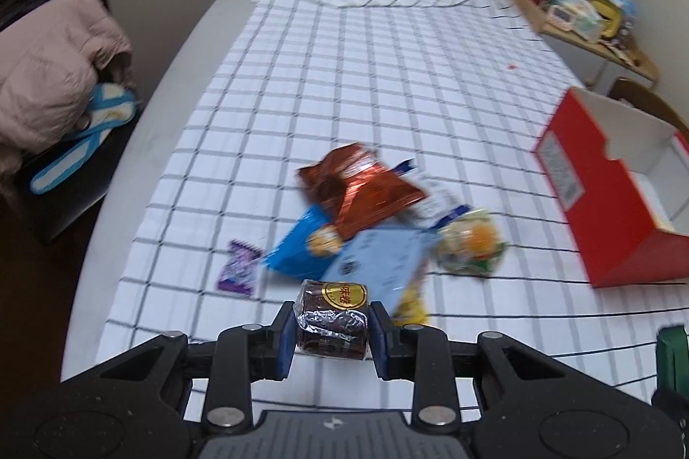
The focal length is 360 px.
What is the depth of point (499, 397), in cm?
6.7
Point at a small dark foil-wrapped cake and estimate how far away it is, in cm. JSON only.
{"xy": [331, 320], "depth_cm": 14.0}
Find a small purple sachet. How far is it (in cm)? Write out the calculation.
Pixel: (239, 266)
Edge pixels: (234, 293), (247, 243)
Span in pixels = sqrt((247 - 234)^2 + (293 - 243)^2) = 52 px
Actual span ≈ 4.1 cm
Depth = focal length * actual span / span in pixels = 360 * 4.1 / 52 = 28.4 cm
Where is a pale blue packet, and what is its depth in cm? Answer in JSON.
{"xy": [378, 262], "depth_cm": 23.0}
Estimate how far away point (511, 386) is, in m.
0.07
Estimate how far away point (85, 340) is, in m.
0.22
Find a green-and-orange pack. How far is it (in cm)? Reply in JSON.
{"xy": [471, 242], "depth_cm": 28.4}
